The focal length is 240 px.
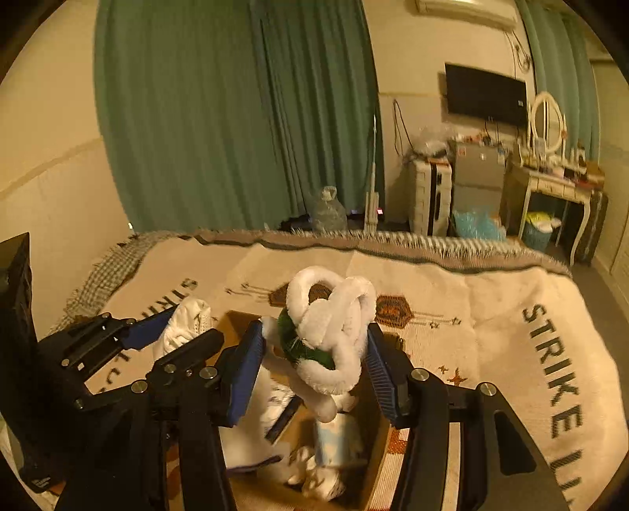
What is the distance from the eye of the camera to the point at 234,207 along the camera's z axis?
1.554 metres

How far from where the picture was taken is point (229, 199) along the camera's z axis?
1499 mm

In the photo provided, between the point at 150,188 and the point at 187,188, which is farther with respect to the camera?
the point at 187,188

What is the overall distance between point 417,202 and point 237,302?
4.824ft

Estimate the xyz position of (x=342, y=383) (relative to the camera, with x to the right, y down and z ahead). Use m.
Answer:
(0.012, 0.050, 0.093)

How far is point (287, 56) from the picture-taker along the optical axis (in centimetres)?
152.6

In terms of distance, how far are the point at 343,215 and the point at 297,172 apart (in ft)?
2.477

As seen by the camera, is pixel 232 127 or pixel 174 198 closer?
pixel 174 198

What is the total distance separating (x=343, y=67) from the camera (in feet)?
4.955

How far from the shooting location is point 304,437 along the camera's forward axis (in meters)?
0.243

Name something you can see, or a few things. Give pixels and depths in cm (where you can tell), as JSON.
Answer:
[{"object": "box", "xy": [374, 471]}, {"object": "wall TV", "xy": [485, 94], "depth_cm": 113.6}, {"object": "dressing table", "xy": [550, 185]}, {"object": "cream blanket", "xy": [491, 313], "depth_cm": 32.0}]

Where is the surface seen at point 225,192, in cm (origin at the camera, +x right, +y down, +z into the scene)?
(-57.1, -46.7, 145.4)

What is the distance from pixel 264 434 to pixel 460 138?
184.0 centimetres

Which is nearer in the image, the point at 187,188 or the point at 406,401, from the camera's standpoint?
the point at 406,401

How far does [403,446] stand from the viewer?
0.219 meters

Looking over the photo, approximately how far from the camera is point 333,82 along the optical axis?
159.1 cm

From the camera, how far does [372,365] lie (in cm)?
9.8

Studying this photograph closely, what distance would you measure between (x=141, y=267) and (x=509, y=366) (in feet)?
2.899
